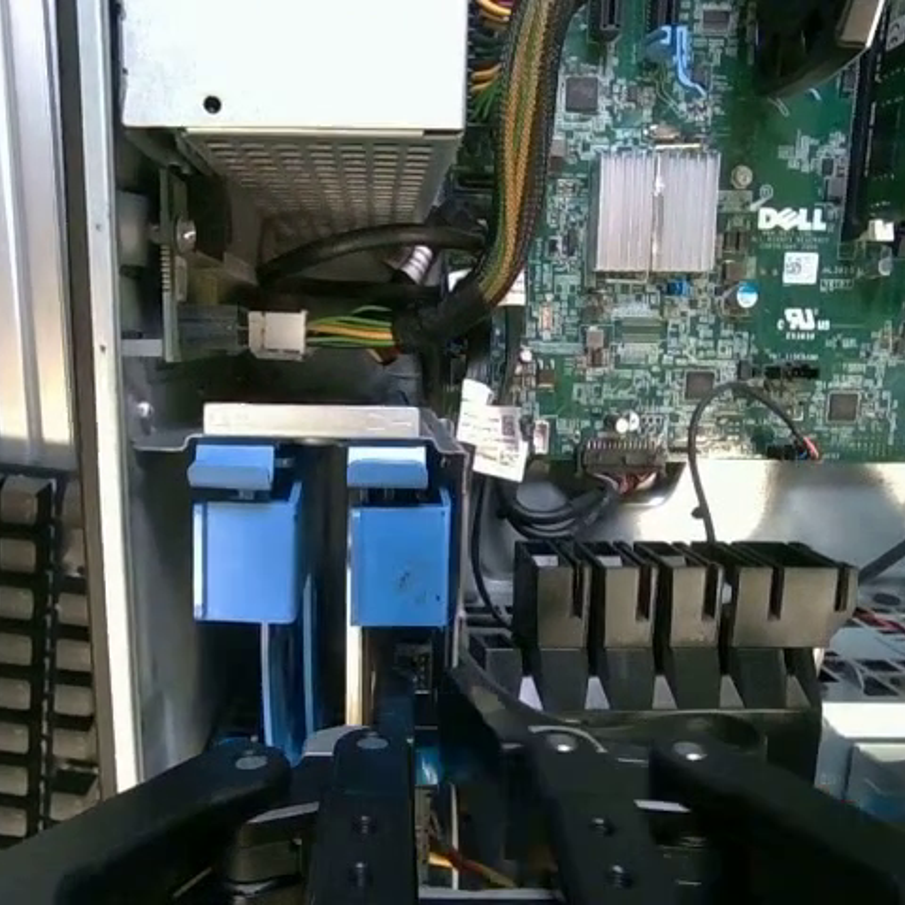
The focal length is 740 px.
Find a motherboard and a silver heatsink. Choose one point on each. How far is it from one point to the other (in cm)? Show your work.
Motherboard: at (853, 321), depth ≈ 28.6 cm
Silver heatsink: at (655, 197), depth ≈ 27.1 cm
Offset across the image ≈ 9.4 cm
Depth offset = 28.6 - 27.1 = 1.5 cm
Total distance = sqrt(offset across the image^2 + depth offset^2) = sqrt(9.4^2 + 1.5^2) = 9.5 cm
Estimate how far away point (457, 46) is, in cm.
13.1
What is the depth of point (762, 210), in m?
0.279
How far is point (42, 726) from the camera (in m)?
0.301
